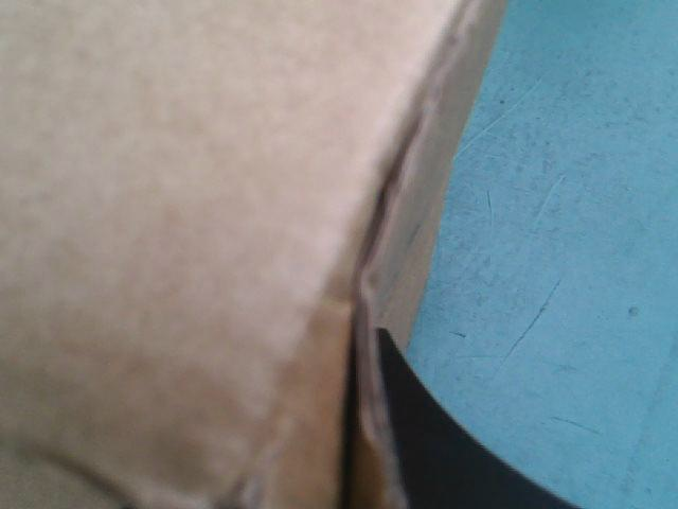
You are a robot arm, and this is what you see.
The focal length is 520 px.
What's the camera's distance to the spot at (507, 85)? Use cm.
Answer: Approx. 26.8 centimetres
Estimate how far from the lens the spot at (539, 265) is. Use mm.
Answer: Approx. 235 millimetres
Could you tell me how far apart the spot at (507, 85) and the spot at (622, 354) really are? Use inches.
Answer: Approx. 5.4 inches
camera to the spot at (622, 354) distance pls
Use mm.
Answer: Approx. 221 millimetres
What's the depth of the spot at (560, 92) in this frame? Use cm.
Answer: Approx. 26.5 centimetres
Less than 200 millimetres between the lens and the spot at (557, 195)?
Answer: No
